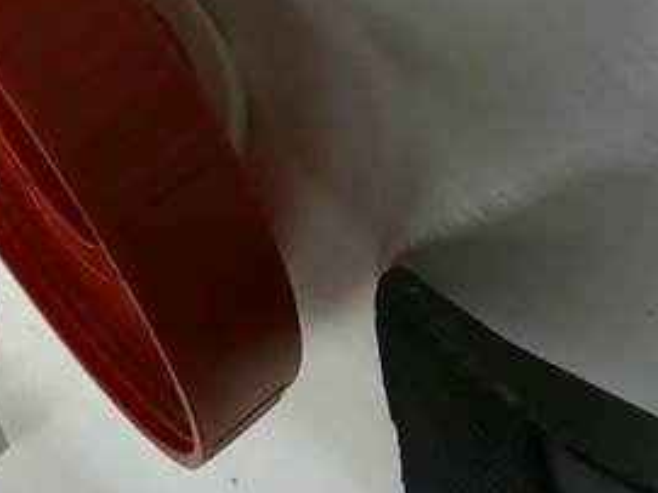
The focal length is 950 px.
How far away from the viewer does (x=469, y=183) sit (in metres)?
0.131

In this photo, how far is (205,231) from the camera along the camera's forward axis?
11.3 cm

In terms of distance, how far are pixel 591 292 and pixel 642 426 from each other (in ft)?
0.122

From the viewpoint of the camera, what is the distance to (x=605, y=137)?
11.4 centimetres

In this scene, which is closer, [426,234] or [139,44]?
[139,44]

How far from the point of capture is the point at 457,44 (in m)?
0.119

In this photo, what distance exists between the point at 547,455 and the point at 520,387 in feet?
0.054

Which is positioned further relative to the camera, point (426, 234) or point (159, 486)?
point (159, 486)

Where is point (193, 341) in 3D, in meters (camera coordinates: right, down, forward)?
(-0.017, 0.012, 0.117)

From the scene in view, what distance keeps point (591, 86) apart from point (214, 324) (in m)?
0.052

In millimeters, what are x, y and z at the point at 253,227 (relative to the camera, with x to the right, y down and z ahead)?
(-9, -2, 118)

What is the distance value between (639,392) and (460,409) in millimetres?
35

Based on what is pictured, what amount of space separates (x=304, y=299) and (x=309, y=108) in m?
0.041

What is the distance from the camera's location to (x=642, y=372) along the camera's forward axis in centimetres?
13.0

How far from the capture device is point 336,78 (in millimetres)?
135

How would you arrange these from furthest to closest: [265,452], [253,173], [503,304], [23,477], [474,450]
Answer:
[23,477]
[265,452]
[253,173]
[503,304]
[474,450]

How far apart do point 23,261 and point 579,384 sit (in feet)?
0.439

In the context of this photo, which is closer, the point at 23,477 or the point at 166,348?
the point at 166,348

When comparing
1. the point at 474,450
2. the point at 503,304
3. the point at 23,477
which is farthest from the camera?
the point at 23,477

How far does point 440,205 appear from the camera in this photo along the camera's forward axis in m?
0.136

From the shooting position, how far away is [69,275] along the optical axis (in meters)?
0.197

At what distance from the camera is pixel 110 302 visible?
0.189 meters

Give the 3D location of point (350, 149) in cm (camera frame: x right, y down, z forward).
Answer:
(0.3, -1.4, 14.1)
